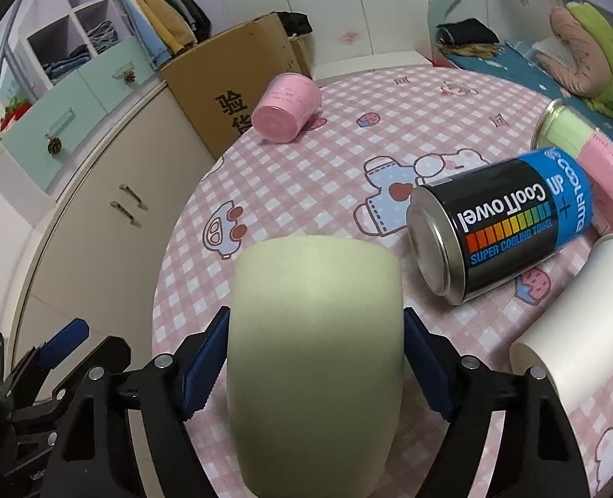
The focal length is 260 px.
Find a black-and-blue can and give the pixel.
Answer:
(503, 223)

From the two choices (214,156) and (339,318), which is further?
(214,156)

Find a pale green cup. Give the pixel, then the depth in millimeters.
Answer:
(315, 348), 77 millimeters

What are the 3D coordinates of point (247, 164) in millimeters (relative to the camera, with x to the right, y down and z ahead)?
(-68, -96, 277)

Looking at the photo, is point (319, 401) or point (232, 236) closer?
point (319, 401)

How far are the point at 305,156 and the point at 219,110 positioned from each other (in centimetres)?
83.9

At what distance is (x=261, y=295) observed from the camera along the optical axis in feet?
0.29

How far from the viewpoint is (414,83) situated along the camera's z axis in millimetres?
278

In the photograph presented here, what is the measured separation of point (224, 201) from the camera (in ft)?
0.83

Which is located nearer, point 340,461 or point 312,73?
point 340,461

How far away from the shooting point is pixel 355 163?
0.22 m

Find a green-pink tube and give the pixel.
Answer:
(586, 148)

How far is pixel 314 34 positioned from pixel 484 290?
1.60 m

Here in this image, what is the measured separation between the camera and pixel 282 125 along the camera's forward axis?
0.25 metres

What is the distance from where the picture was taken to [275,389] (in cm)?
7.6

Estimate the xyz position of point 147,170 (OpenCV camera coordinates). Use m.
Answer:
(-0.541, -0.262, 0.725)

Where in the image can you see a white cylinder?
(586, 327)

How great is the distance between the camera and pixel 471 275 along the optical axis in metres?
0.09

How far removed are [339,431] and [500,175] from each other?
129mm

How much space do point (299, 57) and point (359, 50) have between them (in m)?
0.46

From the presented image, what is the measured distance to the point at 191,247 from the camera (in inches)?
9.14
